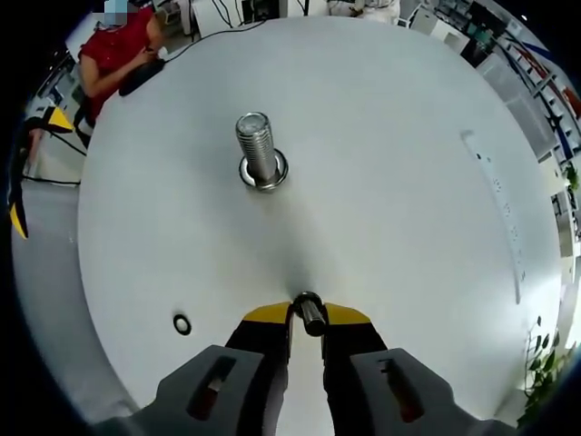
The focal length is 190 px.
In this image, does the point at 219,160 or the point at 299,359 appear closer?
the point at 299,359

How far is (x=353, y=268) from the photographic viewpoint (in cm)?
14.1

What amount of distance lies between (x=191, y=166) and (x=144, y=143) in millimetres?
98

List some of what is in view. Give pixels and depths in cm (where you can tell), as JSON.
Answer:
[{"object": "small bolt", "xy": [310, 316]}, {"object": "large upright bolt", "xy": [260, 150], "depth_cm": 10.4}, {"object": "small washer", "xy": [182, 323], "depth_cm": 12.6}, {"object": "white table", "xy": [390, 163], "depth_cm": 16.2}]

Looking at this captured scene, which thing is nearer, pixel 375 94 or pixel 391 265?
pixel 391 265

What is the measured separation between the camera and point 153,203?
149mm

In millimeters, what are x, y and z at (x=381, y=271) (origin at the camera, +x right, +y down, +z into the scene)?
(67, 39, 140)

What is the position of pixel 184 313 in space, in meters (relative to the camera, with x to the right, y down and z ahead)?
(-0.095, 0.077, 0.128)

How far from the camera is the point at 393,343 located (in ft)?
0.413

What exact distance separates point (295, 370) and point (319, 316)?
0.265 ft

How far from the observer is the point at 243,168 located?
0.466 feet

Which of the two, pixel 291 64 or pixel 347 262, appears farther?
pixel 291 64

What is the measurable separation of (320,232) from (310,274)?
0.033 meters

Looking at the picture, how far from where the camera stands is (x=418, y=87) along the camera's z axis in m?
0.200

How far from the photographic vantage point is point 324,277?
13.9 cm

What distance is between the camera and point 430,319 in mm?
130

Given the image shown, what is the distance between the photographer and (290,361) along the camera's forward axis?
123 mm

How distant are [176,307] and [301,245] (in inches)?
4.75
